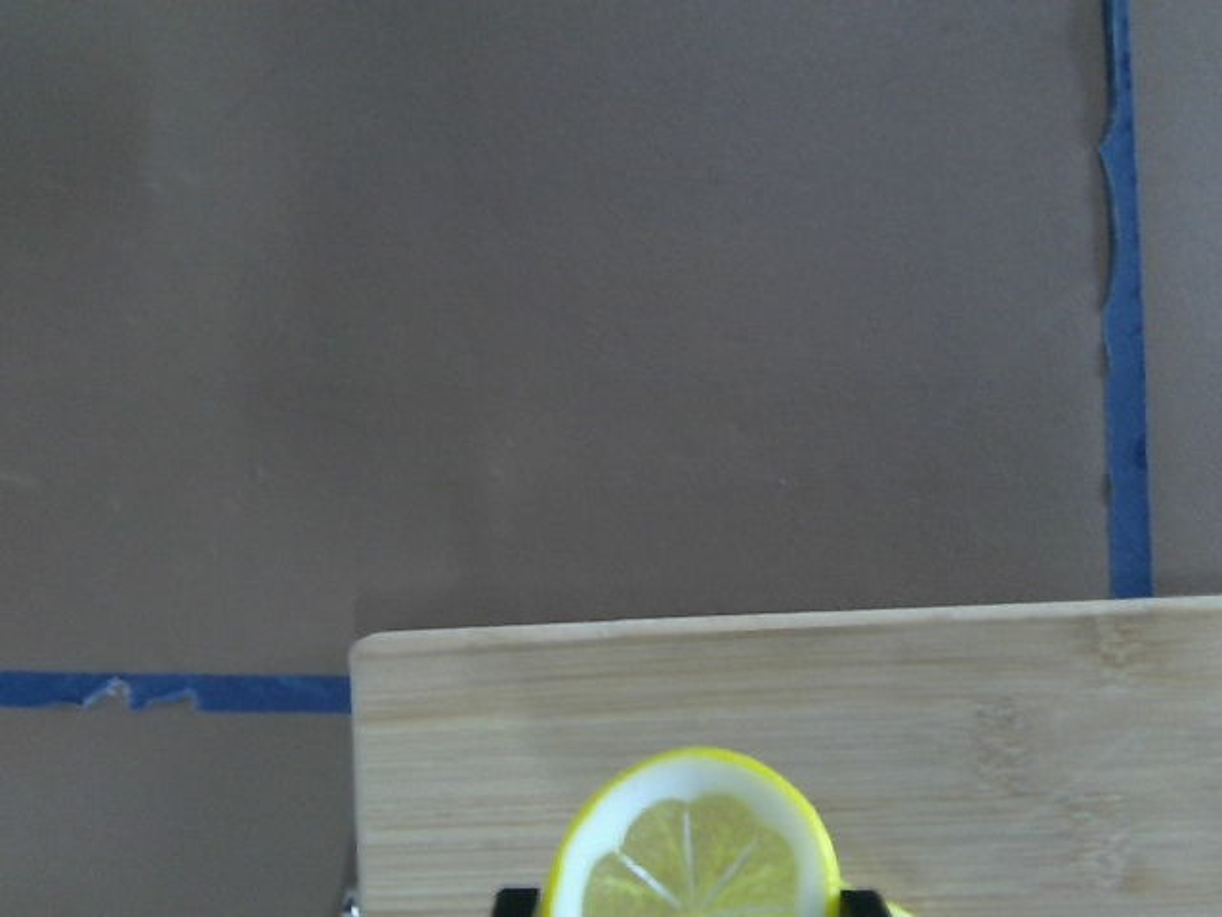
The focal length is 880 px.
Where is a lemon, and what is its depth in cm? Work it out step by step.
Location: (697, 831)
Endpoints: (569, 831), (825, 831)
Apparent size = 825 - 569 = 256 px
True size ≈ 4.2 cm
Depth = focal length · true size / apparent size = 880 · 4.2 / 256 = 14.4 cm
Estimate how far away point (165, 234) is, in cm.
25.1
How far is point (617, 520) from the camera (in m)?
0.24
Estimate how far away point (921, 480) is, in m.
0.23
